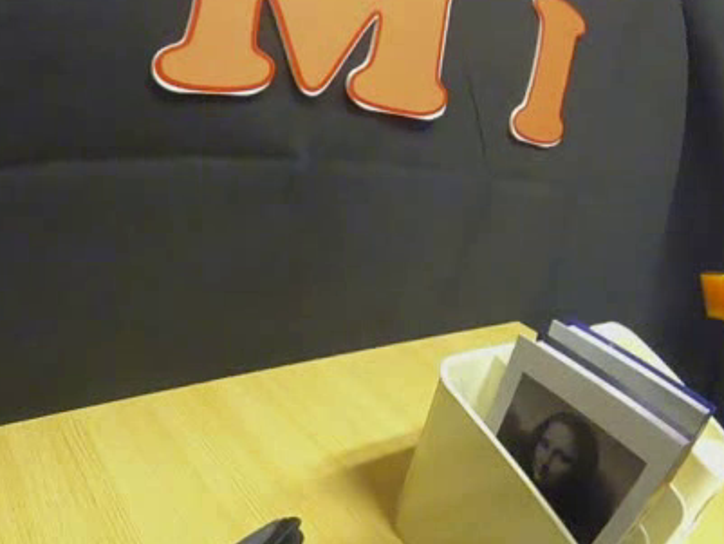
How far apart are pixel 293,172 and pixel 506,537 in real space, point to point in cm?
Answer: About 46.0 cm.
Quick one: depth of pixel 506,537 in cm?
Answer: About 42.0 cm.
From this vantage point, how far off is pixel 293,172 in cm?
Answer: About 63.5 cm.
From the camera, how far is pixel 264,459 in cm?
Answer: About 59.0 cm.
Estimate depth: pixel 98,31. (Unit: cm)
Answer: About 43.4 cm.
Looking at this photo, what's the depth of pixel 408,425 in cm?
Answer: About 71.6 cm.
is pixel 248,467 closer than 20 cm to the camera
Answer: No.
